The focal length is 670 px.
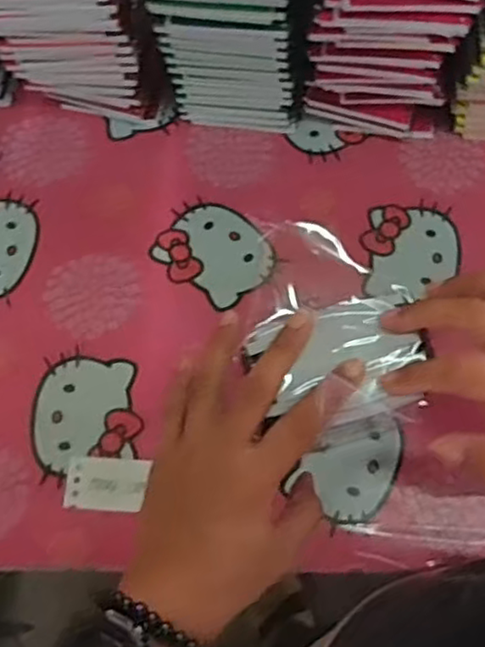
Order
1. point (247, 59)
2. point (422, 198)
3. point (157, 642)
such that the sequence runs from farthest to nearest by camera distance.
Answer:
point (422, 198) > point (247, 59) > point (157, 642)

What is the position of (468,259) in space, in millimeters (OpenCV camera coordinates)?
(171, -48, 487)

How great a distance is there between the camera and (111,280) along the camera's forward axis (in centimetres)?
50.8

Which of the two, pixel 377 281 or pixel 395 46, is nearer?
pixel 395 46

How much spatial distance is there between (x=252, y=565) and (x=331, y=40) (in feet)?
1.050

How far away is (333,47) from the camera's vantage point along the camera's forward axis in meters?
0.430

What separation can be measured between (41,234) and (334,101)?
0.246m

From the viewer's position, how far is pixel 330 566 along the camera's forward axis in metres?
0.454

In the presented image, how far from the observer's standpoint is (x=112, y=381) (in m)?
0.490

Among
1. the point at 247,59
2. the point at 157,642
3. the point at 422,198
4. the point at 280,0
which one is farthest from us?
the point at 422,198

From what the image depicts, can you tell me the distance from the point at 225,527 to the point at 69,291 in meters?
0.244

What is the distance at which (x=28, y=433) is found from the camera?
486mm

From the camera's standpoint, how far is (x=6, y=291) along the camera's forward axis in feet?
1.682

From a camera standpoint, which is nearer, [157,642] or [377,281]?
[157,642]

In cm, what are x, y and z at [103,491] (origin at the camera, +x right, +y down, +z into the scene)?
(-9.1, 10.9, 47.4)

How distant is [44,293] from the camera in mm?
510

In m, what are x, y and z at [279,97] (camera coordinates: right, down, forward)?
(0.027, -0.170, 0.482)

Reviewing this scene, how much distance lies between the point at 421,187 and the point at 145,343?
0.788 feet

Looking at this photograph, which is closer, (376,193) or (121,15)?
(121,15)

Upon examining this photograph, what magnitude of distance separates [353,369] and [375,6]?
21.2 centimetres

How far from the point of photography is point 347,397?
13.23 inches

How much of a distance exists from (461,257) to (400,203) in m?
0.063

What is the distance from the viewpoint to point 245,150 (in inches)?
20.56
